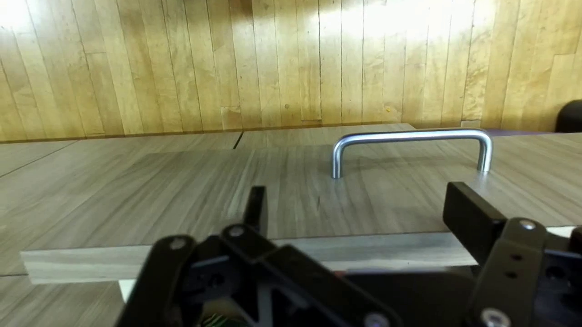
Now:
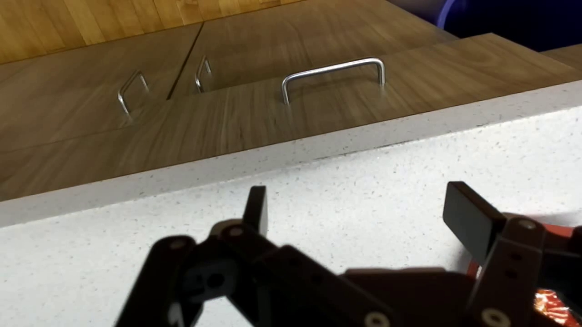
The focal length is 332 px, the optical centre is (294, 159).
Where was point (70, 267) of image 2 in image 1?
out of view
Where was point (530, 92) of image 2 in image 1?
out of view
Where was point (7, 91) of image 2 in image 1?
[28, 178]
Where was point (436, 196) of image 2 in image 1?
out of view
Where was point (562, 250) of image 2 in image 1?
on the gripper
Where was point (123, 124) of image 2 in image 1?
hidden
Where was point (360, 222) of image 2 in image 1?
out of view
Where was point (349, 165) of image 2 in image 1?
out of view
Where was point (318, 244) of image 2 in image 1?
out of view
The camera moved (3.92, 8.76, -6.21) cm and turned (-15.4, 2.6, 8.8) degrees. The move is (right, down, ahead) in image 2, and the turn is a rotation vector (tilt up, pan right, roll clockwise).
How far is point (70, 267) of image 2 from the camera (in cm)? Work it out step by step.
Match in image 1: out of view, so can't triangulate
Estimated depth ≈ 27.8 cm
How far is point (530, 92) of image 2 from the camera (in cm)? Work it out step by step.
Match in image 1: out of view, so can't triangulate
Estimated depth ≈ 27.2 cm
